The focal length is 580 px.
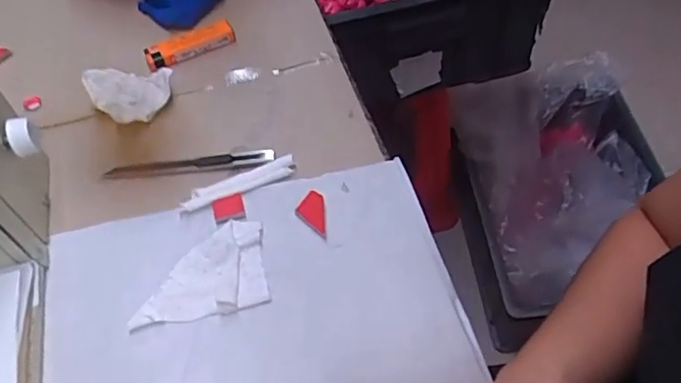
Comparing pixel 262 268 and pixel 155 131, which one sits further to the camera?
pixel 155 131

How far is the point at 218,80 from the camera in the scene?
50.3 centimetres

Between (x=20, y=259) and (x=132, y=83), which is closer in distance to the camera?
(x=20, y=259)

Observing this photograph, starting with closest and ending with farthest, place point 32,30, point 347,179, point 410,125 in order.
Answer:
point 347,179
point 32,30
point 410,125

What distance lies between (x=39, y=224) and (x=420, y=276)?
10.54 inches

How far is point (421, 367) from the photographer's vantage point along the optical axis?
1.139ft

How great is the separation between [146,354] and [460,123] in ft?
2.89

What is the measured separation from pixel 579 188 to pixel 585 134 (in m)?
0.28

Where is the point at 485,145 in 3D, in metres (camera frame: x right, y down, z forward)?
(0.289, -0.093, 1.168)

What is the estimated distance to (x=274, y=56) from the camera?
0.52 m

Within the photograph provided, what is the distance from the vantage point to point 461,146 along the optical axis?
3.676ft

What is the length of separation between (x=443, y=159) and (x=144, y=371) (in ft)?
2.88

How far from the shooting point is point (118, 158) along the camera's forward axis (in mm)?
453

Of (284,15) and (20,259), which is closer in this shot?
(20,259)

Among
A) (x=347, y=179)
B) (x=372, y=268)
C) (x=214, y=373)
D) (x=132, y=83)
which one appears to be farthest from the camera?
(x=132, y=83)

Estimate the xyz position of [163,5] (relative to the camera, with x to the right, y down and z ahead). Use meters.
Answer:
(-0.166, -0.175, 0.548)

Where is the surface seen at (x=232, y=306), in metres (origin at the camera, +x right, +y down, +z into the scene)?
(-0.070, 0.074, 0.377)

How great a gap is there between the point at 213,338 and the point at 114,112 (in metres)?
0.22

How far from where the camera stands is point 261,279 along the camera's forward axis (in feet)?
1.28

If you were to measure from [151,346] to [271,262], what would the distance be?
9.2 centimetres

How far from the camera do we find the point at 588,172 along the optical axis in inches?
40.98

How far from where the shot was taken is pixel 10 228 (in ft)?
1.21

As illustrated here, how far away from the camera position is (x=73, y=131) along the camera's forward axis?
1.531ft
